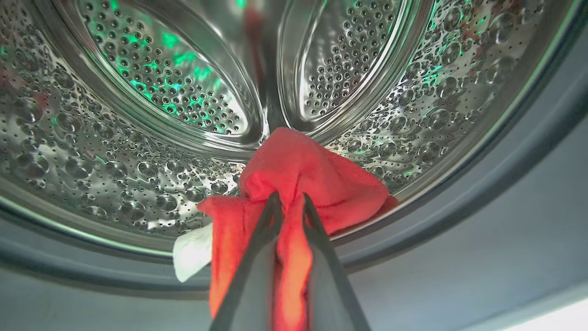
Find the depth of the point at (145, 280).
approximately 14.5 cm
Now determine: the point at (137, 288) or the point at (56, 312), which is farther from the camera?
the point at (137, 288)
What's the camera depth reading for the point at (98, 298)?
approximately 12.5 cm
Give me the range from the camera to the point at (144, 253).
approximately 15.7 cm
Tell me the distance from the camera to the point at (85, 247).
approximately 14.0 cm
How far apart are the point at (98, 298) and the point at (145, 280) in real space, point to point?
approximately 2.6 cm
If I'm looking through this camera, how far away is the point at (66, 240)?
approximately 13.6 cm
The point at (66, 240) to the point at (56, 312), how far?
approximately 4.6 cm
